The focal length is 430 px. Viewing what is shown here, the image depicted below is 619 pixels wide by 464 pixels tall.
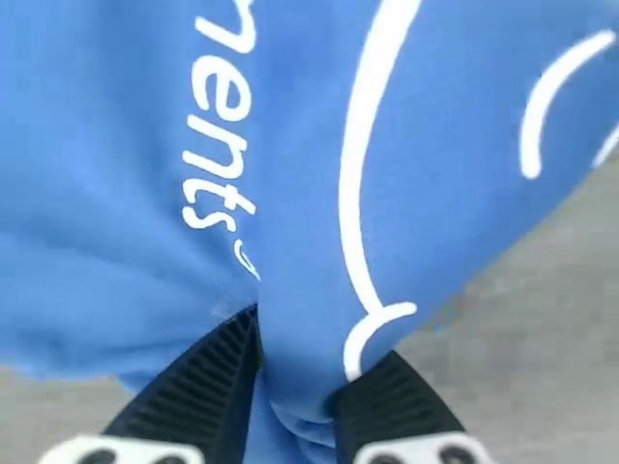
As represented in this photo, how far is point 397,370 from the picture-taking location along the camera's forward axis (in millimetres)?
97

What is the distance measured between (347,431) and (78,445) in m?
0.05

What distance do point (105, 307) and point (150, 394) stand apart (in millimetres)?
68

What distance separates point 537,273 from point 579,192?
2.8cm

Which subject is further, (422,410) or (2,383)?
(2,383)

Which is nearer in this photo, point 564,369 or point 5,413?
point 564,369

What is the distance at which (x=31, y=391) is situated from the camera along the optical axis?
17.0 cm

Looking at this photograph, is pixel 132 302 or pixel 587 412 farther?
pixel 587 412

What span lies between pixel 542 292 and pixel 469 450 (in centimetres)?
8.2

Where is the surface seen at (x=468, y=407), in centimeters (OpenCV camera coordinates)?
(5.6, 6.6, 16.5)

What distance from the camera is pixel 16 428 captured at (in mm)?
179

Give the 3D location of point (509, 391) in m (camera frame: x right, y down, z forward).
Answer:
(0.070, 0.058, 0.160)

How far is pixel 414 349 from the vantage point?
0.15m

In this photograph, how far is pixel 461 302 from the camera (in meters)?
0.14

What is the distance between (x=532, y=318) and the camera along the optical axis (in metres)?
0.15

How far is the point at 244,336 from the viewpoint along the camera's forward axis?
0.11 m

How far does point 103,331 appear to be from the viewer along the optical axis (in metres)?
0.15
